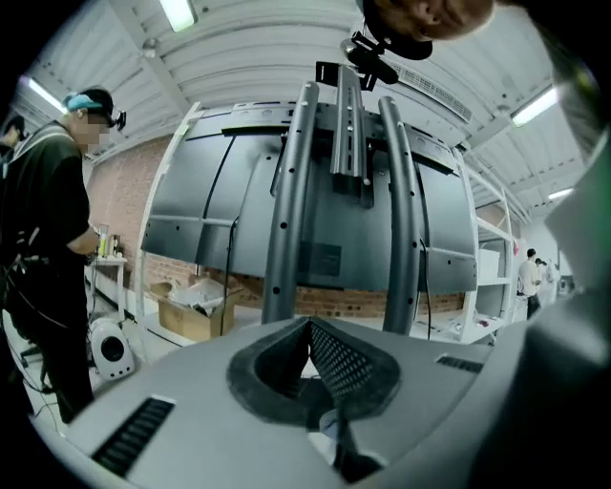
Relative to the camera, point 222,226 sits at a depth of 12.5in.
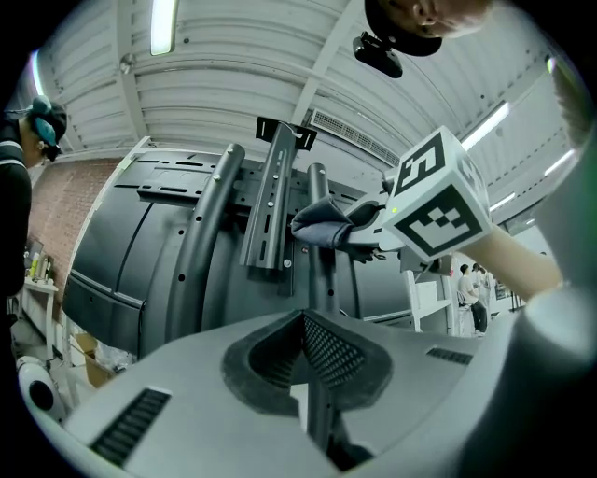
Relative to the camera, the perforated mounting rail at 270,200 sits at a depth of 11.8in.
